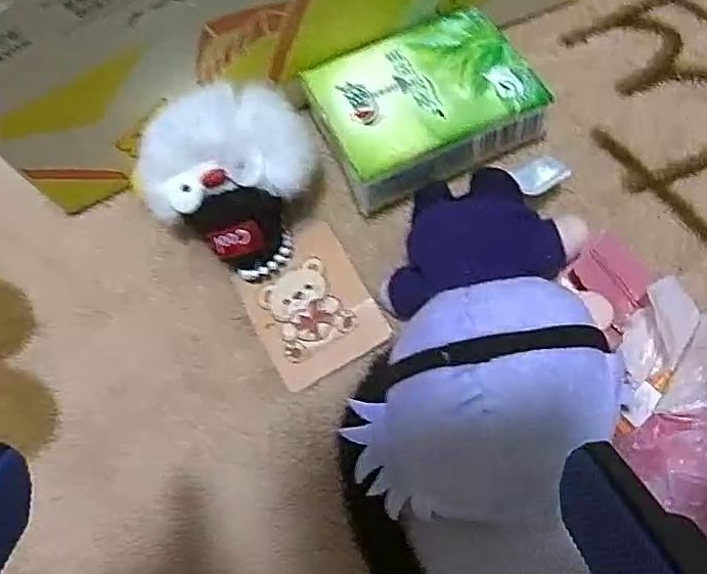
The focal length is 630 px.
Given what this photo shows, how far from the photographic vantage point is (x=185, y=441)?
20.4cm

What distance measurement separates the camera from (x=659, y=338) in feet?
0.582

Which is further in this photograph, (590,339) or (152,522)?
(152,522)

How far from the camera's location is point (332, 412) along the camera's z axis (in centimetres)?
20.4

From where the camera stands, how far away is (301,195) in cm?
22.8

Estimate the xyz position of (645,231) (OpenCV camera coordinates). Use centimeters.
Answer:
(10.6, -1.9, 21.2)

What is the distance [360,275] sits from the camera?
0.217 meters

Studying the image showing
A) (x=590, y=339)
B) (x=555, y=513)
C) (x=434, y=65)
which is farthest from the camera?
(x=434, y=65)

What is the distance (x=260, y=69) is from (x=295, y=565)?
166mm

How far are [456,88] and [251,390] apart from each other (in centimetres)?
12.2

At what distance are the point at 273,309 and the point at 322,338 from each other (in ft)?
0.065

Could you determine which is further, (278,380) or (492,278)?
(278,380)

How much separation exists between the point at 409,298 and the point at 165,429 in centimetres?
9.4

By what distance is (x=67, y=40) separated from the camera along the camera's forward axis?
0.155m

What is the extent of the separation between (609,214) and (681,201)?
0.104ft

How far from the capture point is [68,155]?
201mm

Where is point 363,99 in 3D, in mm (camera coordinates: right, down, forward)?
(4, -62, 203)

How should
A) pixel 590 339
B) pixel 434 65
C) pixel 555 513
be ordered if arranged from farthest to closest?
1. pixel 434 65
2. pixel 555 513
3. pixel 590 339

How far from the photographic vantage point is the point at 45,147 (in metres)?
0.191

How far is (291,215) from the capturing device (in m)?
0.226

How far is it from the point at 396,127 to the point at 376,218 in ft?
0.121

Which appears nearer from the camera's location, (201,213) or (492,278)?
(492,278)

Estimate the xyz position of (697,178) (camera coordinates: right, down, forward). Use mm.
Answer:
(134, -40, 216)
